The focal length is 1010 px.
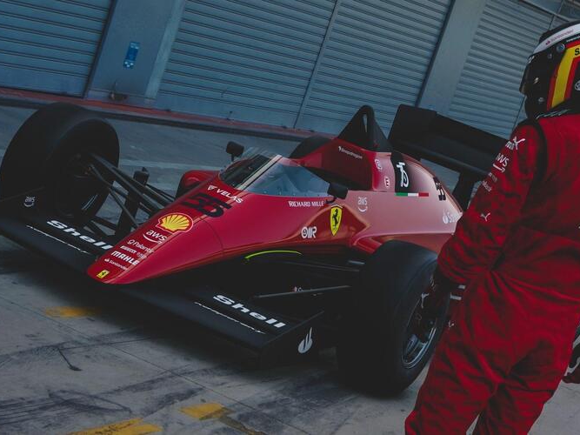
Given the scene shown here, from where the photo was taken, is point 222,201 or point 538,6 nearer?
point 222,201

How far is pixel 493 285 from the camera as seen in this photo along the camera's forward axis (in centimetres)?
312

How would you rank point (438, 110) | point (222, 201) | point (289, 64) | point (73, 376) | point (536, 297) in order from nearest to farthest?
1. point (536, 297)
2. point (73, 376)
3. point (222, 201)
4. point (289, 64)
5. point (438, 110)

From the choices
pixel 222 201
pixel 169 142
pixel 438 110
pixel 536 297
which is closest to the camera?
pixel 536 297

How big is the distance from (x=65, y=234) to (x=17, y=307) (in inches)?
22.4

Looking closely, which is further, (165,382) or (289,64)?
(289,64)

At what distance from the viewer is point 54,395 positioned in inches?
159

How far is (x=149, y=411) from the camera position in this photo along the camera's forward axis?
13.6 ft

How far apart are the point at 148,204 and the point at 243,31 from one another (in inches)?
334

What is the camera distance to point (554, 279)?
10.1 feet

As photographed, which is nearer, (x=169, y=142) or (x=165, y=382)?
(x=165, y=382)

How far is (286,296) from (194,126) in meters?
7.46

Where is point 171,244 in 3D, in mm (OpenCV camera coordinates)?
(-590, 137, 5052)

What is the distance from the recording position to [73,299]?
5.23 meters

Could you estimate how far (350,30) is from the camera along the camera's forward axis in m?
16.1

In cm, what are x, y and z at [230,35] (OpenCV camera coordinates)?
(-80, -246, 1366)

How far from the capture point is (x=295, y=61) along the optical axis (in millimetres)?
15181

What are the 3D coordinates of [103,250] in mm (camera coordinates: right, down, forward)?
(-951, 170, 5157)

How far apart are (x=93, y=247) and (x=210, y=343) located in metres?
0.78

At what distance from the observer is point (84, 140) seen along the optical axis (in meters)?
5.98

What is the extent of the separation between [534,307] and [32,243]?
292 centimetres

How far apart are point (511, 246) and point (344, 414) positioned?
1.92 metres

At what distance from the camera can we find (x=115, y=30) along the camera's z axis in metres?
11.7
